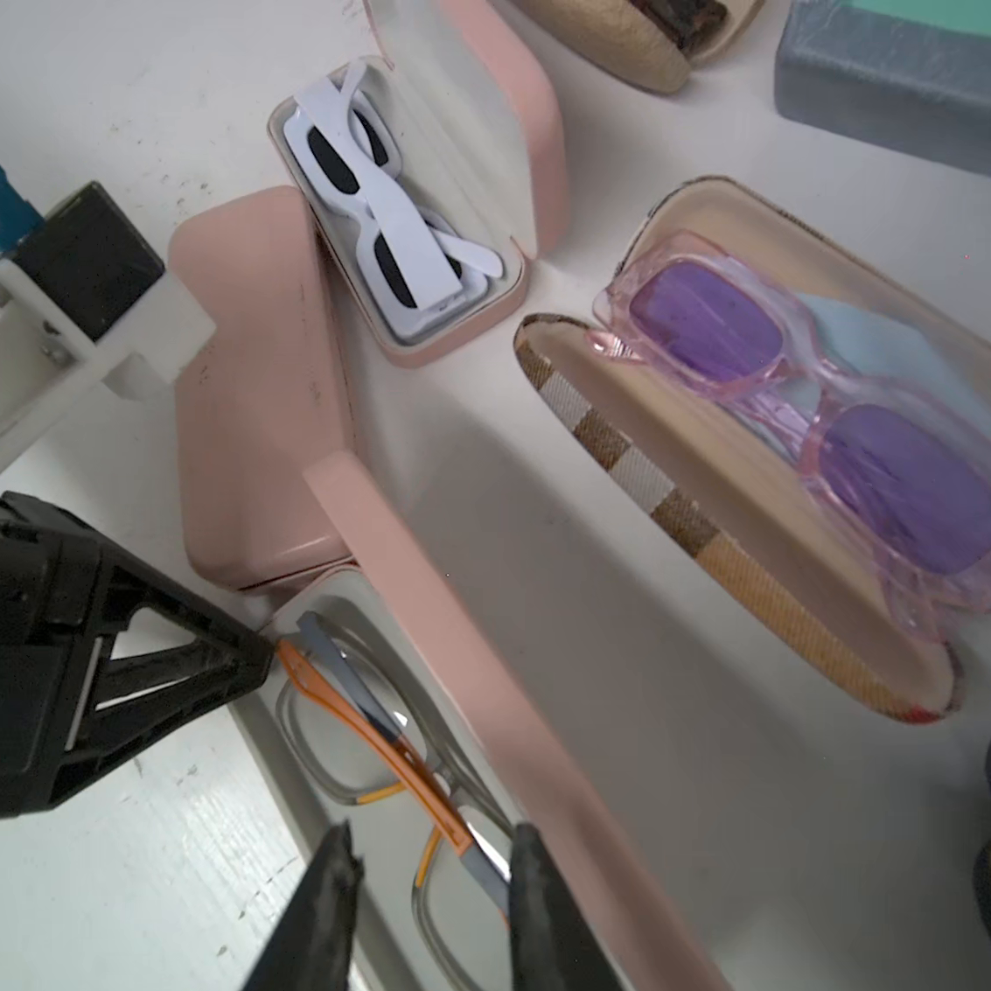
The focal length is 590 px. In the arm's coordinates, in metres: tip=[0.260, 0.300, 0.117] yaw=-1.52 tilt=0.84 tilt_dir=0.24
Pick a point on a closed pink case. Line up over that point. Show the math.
Closed pink case: at (252, 409)
Going straight down, the gripper lands at: (486, 805)
Gap right in the image ~ -0.084 m
Gap up in the image ~ 0.134 m
Image right, in the arm's axes = (cos(yaw), sin(yaw)) = (cos(-1.52), sin(-1.52)) = (0.051, -0.999)
Image up, in the arm's axes = (-sin(yaw), cos(yaw)) = (0.999, 0.051)
Move = gap right * image right + gap up * image up = -0.084 * (0.051, -0.999) + 0.134 * (0.999, 0.051) = (0.130, 0.091) m
Goal = tip + move = (0.260, 0.300) + (0.130, 0.091) = (0.390, 0.391) m
Length of the move = sqrt(0.130**2 + 0.091**2) = 0.159 m
Lined up to begin with (within 0.02 m)? 0.159 >= 0.02, so no
